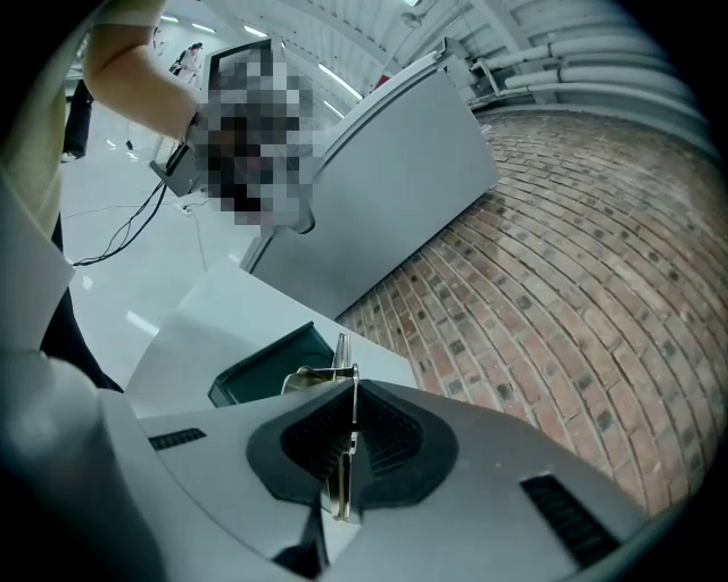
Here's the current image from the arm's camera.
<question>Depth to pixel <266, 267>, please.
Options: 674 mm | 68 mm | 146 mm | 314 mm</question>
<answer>674 mm</answer>
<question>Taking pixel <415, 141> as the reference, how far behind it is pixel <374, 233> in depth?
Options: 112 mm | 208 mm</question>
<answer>208 mm</answer>
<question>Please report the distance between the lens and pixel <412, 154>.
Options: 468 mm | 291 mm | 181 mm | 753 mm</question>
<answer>468 mm</answer>
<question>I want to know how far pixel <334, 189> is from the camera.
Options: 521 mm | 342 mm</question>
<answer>521 mm</answer>
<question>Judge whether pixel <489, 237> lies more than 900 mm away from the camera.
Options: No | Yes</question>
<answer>No</answer>
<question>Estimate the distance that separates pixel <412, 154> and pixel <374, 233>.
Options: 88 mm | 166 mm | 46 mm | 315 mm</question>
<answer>315 mm</answer>
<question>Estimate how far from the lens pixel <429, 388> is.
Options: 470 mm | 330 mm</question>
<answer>470 mm</answer>
